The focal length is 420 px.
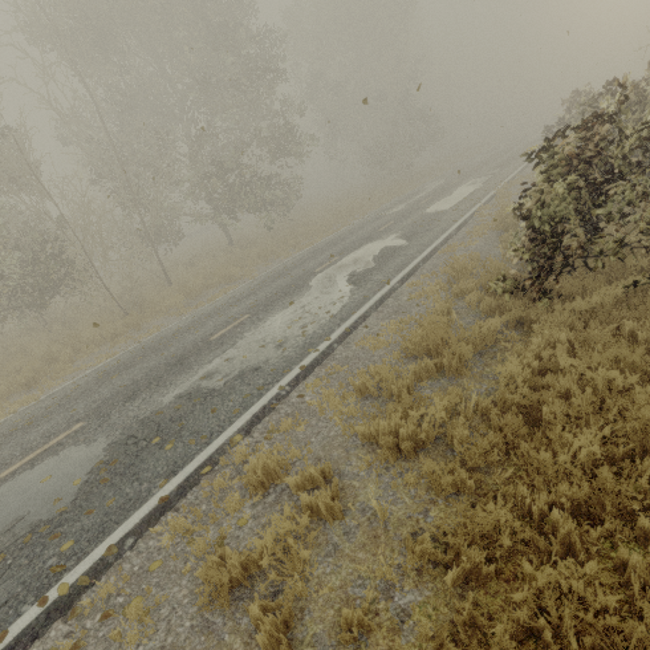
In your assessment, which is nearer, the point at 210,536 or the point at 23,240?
the point at 210,536

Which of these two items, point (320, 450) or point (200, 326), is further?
point (200, 326)

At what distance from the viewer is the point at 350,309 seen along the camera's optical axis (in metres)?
10.2

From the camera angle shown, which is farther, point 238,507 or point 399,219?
point 399,219

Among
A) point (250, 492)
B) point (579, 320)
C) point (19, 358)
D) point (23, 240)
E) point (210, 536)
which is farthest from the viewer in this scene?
point (23, 240)

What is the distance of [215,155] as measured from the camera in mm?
29200

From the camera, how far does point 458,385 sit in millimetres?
6112

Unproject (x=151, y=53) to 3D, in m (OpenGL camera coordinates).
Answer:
(-9.25, 14.49, -25.05)

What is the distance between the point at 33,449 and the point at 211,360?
3.55 metres

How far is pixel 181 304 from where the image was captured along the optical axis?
16643 millimetres

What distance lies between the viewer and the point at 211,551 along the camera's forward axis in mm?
4560

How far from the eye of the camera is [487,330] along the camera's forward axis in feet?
22.2

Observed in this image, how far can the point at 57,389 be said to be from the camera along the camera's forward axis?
11.4 m

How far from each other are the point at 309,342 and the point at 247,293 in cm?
637

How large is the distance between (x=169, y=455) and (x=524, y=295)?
686cm

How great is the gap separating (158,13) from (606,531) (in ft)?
88.2

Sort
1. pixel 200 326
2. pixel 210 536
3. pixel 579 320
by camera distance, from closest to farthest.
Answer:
pixel 210 536 → pixel 579 320 → pixel 200 326

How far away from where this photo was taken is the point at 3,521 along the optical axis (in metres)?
5.94

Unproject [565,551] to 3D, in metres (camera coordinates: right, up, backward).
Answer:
(2.08, -1.95, -3.37)

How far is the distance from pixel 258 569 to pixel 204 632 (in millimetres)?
675

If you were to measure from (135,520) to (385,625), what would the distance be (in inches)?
136

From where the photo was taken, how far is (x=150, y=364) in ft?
34.7

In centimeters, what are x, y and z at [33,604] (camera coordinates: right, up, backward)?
(-306, -296, -443)
